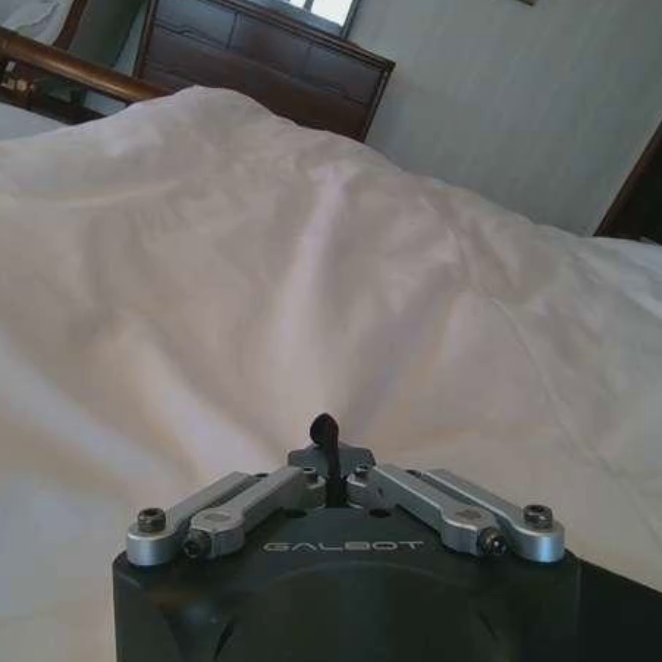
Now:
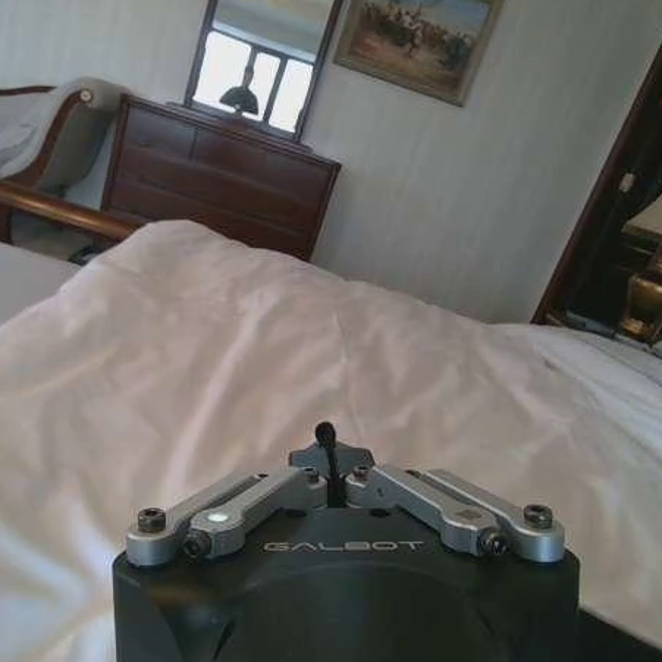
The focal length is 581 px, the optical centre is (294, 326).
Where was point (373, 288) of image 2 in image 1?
[448, 183]
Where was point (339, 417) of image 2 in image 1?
[472, 293]
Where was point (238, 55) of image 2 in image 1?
out of view
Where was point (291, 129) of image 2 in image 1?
[339, 21]
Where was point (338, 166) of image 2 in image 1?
[390, 65]
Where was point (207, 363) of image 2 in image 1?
[293, 217]
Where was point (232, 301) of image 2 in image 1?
[302, 169]
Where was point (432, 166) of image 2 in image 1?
[492, 73]
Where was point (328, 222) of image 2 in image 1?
[372, 132]
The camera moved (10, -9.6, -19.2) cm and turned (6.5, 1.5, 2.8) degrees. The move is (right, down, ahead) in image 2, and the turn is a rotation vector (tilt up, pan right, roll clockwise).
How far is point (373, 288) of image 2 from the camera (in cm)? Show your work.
Match in image 1: (448, 183)
Lens distortion: small
Corrected for the turn = (448, 183) rotated by (-6.5, -1.5, -2.8) degrees = (423, 245)
Shift in x = 423 − 373 = 50 px
Pixels from centre = 423 − 294 = 129 px
Depth = (focal length × move right − pixels from centre × move ahead) ÷ shift = (581 × 10 − 129 × (-19.2)) ÷ 50 = (5810 − (-2476.8)) ÷ 50 = 8286.8 ÷ 50 = 165.7 cm
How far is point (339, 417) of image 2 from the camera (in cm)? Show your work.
Match in image 1: (472, 293)
Lens distortion: small
Corrected for the turn = (472, 293) rotated by (-6.5, -1.5, -2.8) degrees = (455, 351)
Shift in x = 455 − 339 = 116 px
Pixels from centre = 455 − 294 = 161 px
Depth = (focal length × move right − pixels from centre × move ahead) ÷ shift = (581 × 10 − 161 × (-19.2)) ÷ 116 = (5810 − (-3091.2)) ÷ 116 = 8901.2 ÷ 116 = 76.7 cm
